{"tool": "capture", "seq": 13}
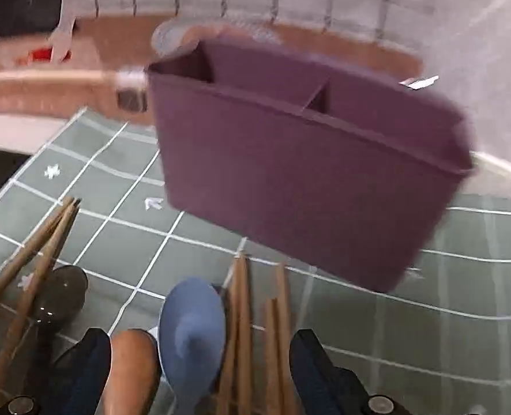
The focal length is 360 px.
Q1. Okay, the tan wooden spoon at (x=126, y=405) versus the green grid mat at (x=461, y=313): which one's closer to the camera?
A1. the tan wooden spoon

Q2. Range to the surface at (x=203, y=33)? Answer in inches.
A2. 10.6 inches

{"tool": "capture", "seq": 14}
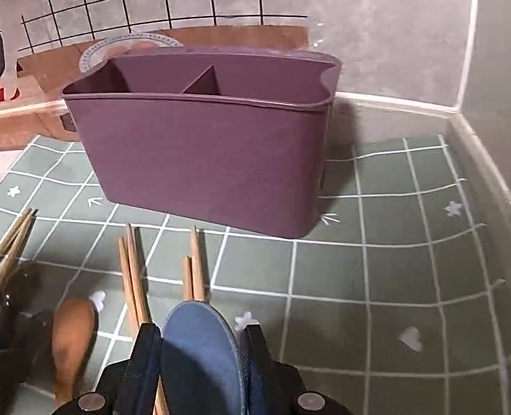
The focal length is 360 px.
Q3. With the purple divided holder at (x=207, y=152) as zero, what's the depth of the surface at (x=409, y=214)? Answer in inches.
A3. 1.4 inches

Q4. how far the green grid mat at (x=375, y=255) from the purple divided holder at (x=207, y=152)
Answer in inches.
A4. 5.1 inches

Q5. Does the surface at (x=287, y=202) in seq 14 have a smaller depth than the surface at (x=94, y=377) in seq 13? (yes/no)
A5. no

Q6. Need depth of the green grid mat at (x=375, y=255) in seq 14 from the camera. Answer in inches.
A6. 9.2 inches

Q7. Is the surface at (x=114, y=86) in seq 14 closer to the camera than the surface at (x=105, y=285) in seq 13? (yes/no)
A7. no

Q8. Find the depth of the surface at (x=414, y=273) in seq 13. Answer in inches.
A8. 9.1 inches

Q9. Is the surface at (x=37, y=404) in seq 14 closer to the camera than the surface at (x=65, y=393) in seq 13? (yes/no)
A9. no

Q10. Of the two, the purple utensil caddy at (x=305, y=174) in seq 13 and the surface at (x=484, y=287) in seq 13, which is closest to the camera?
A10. the purple utensil caddy at (x=305, y=174) in seq 13

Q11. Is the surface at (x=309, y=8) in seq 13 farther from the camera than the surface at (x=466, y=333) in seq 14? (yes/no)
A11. yes

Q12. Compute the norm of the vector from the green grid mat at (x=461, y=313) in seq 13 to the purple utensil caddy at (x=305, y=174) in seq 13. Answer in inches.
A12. 5.8 inches

